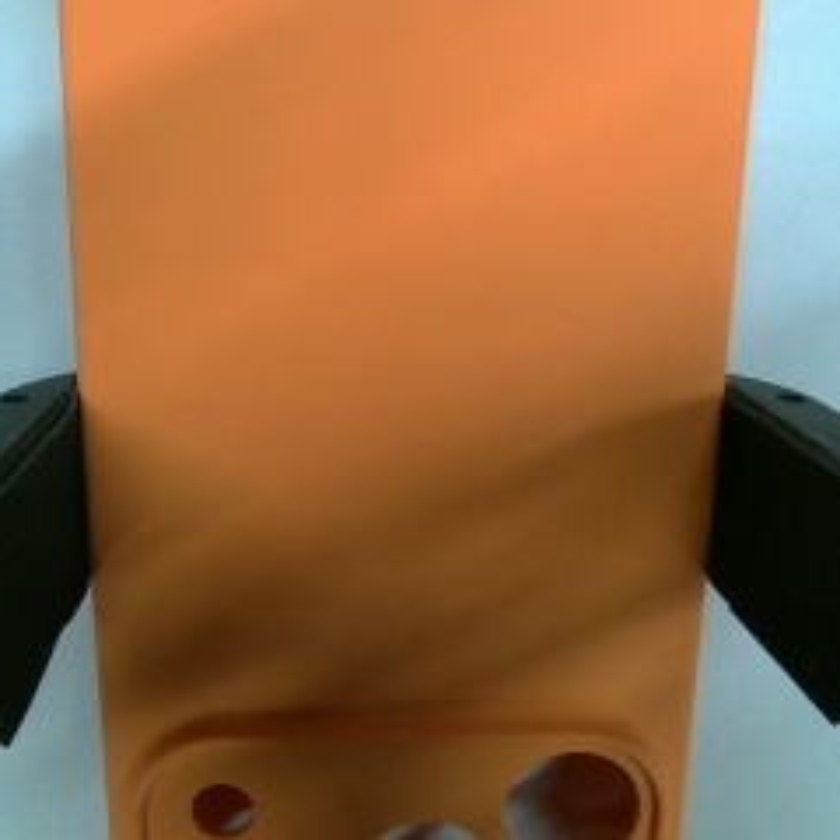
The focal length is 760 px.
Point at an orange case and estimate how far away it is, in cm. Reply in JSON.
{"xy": [404, 187], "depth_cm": 7.8}
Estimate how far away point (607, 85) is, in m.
0.076
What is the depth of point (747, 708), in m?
0.110
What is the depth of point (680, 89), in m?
0.077
